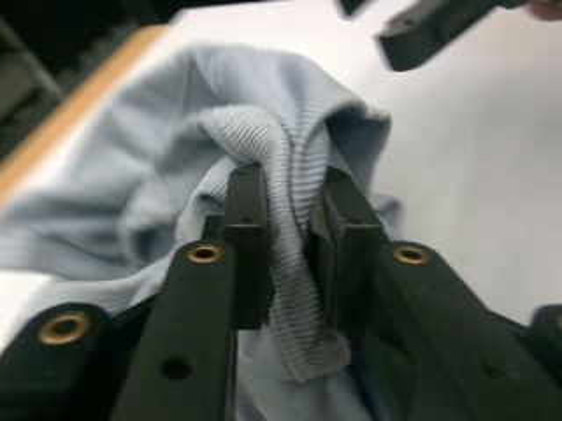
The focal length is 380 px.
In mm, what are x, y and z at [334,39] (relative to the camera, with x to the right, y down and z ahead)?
(54, -173, 389)

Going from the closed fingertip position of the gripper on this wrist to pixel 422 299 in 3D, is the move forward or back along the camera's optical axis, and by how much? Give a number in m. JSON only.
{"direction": "back", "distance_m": 0.044}

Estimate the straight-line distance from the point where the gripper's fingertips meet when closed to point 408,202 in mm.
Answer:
161

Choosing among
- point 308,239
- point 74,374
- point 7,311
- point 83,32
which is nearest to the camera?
point 74,374

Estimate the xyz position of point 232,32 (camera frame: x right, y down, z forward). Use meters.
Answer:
(-0.059, -0.216, 0.459)

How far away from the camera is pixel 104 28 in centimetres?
200.1

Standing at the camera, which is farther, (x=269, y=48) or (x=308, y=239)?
(x=269, y=48)

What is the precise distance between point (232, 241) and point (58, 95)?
6.300ft

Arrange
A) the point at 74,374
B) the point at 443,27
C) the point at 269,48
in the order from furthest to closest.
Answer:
the point at 269,48, the point at 443,27, the point at 74,374

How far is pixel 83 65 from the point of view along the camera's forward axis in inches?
76.72

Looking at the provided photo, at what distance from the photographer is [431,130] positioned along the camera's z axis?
0.280 meters

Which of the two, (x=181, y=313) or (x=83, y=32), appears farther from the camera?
(x=83, y=32)

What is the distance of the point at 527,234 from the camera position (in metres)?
0.215

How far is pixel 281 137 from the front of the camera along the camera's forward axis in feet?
0.351

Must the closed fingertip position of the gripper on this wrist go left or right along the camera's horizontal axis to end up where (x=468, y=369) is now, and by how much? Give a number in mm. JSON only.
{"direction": "right", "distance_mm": 26}

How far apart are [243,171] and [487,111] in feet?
0.786

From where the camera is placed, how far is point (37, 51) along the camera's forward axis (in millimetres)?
1636

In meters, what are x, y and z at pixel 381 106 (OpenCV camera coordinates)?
(0.080, -0.083, 0.309)

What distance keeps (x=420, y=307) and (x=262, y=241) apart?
0.035m

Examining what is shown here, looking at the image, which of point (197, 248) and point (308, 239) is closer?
point (197, 248)

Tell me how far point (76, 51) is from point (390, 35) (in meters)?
2.209

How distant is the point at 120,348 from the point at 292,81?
9.3cm

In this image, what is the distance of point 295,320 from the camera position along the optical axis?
0.098m

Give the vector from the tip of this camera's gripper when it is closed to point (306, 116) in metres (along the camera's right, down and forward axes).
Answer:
(0.009, -0.023, 0.004)

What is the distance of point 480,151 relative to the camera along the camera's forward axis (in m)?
0.257

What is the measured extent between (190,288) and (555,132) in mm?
274

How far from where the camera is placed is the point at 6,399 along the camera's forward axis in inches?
1.83
